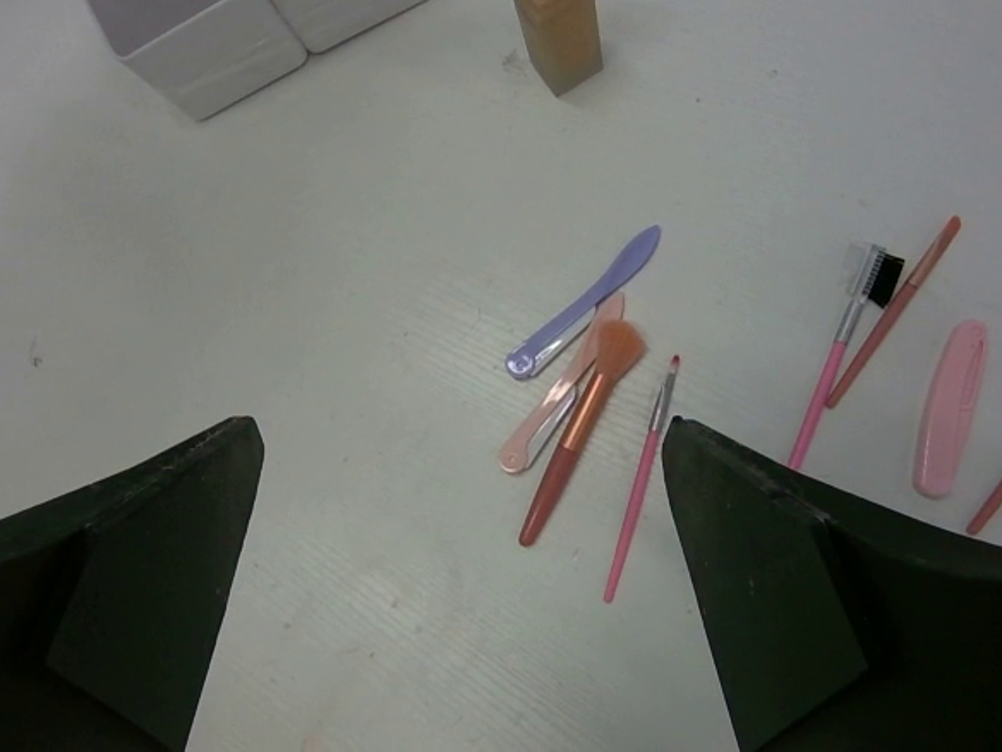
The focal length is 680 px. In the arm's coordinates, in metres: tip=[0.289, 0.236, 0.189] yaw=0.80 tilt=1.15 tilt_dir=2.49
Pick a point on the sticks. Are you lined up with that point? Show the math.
Sticks: at (575, 426)
Spot straight below the gripper: (567, 486)
Error right in the picture ≈ 0.006 m
Error up in the picture ≈ 0.028 m
Picture right, in the arm's axes = (cos(yaw), sin(yaw)) = (cos(0.80), sin(0.80)) = (0.697, 0.717)
Picture up, in the arm's axes = (-sin(yaw), cos(yaw)) = (-0.717, 0.697)
Move = error right × picture right + error up × picture up = 0.006 × (0.697, 0.717) + 0.028 × (-0.717, 0.697) = (-0.016, 0.024) m
Goal = tip + move = (0.289, 0.236) + (-0.016, 0.024) = (0.273, 0.260) m
Distance to move = √((-0.016)² + 0.024²) = 0.029 m
Lined up (within 0.02 m)? 0.029 ≥ 0.02, so no
